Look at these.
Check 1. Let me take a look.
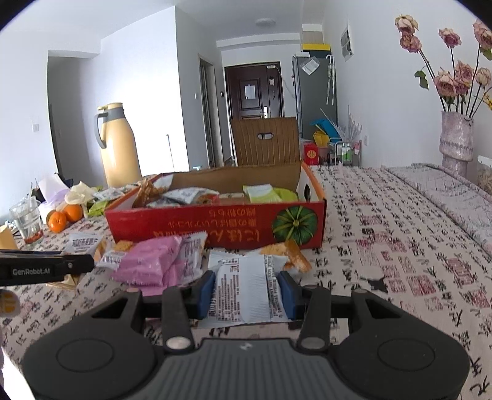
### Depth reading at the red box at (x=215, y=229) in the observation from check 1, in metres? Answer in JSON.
{"value_m": 0.30}

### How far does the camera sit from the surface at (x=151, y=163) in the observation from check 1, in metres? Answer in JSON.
{"value_m": 2.93}

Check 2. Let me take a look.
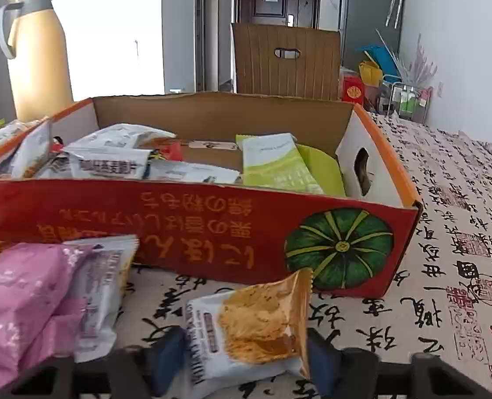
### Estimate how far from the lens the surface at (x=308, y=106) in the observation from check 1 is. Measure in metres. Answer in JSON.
{"value_m": 2.74}

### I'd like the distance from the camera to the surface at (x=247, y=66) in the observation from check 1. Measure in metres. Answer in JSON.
{"value_m": 4.02}

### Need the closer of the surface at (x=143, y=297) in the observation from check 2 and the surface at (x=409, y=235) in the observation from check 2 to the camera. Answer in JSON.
{"value": "surface at (x=409, y=235) in the observation from check 2"}

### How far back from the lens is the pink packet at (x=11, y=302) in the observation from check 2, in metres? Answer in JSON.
{"value_m": 0.12}

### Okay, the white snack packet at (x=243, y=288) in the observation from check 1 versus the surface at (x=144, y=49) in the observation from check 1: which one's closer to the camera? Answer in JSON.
{"value": "white snack packet at (x=243, y=288) in the observation from check 1"}

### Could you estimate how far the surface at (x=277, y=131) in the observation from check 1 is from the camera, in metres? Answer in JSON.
{"value_m": 1.25}

